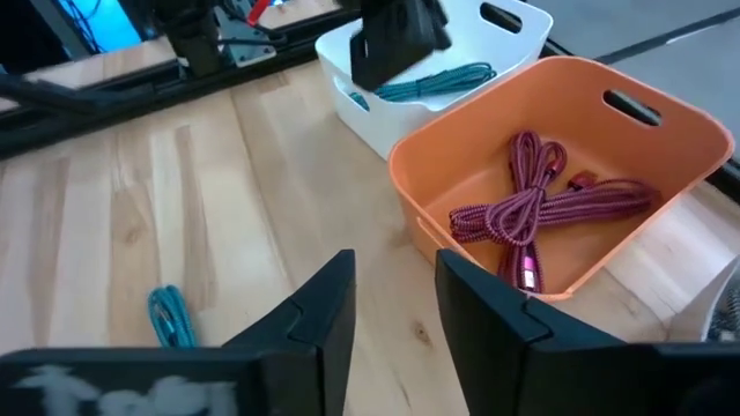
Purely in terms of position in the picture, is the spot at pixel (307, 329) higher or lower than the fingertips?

lower

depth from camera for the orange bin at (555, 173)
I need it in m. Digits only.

0.309

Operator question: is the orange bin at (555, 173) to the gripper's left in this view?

no

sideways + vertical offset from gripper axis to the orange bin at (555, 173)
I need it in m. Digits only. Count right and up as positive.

(0.144, -0.028)

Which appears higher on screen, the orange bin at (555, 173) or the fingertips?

the orange bin at (555, 173)

